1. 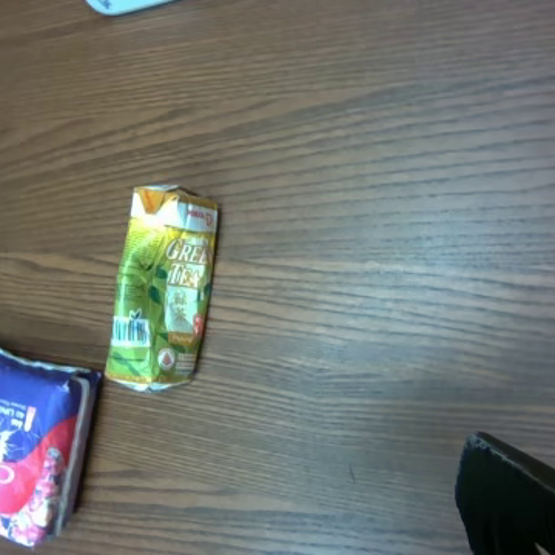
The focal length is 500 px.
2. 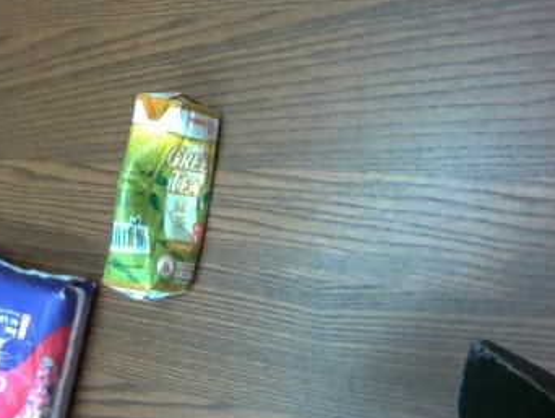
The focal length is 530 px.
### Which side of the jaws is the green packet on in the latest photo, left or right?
left

